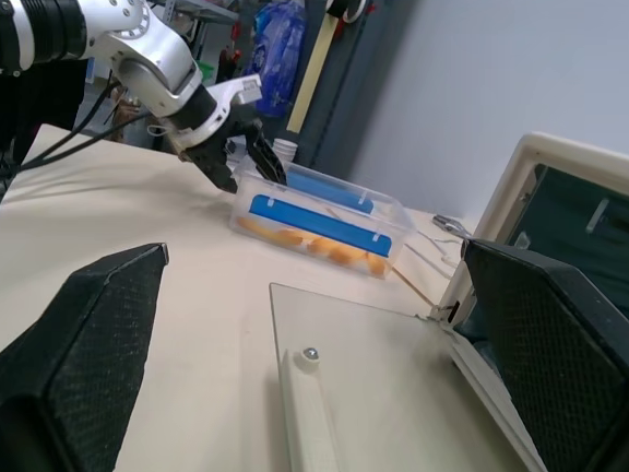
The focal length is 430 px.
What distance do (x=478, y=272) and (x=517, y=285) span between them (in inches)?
0.70

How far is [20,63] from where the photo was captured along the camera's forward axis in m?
0.290

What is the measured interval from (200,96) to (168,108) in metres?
0.032

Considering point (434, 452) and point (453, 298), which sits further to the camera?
point (453, 298)

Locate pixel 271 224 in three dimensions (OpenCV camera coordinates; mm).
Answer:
(-45, -12, 446)

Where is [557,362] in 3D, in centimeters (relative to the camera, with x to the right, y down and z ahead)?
(3.9, 2.0, 7.0)

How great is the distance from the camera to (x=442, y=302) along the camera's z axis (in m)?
0.356

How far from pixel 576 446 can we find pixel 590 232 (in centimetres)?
31.3

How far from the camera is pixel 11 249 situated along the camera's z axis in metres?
0.297

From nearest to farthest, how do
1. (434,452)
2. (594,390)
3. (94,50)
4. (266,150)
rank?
(594,390), (434,452), (94,50), (266,150)

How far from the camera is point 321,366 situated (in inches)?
11.40

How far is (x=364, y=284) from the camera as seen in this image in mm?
457

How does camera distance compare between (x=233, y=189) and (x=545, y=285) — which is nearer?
(x=545, y=285)

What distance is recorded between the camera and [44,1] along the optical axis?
0.289 metres

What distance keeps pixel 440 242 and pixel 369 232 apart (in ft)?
1.010

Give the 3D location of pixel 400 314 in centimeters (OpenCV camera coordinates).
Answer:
(8.1, 7.4, 41.6)

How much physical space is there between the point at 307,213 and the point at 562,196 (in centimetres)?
22.3

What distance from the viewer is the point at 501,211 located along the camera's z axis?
32.6cm

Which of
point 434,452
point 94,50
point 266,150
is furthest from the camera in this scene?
point 266,150

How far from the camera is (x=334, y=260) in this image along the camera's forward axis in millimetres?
470

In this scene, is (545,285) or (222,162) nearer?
(545,285)

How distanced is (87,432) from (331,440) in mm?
175

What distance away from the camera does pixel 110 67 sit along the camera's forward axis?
1.148 feet
